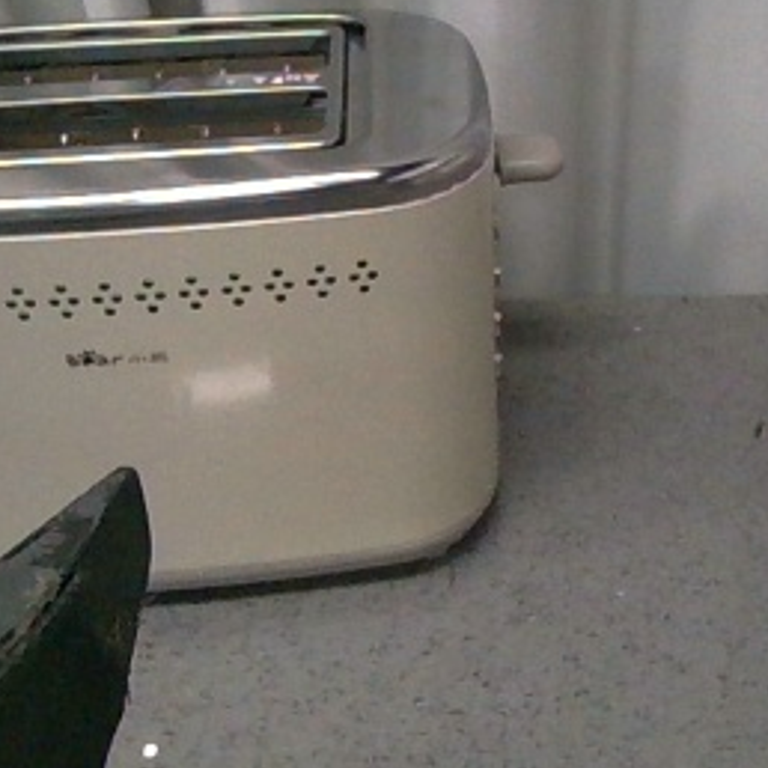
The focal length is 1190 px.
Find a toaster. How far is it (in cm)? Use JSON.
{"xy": [123, 340], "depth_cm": 37.7}
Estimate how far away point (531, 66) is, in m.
0.578
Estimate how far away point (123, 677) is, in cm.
9.4
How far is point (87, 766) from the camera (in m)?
0.088
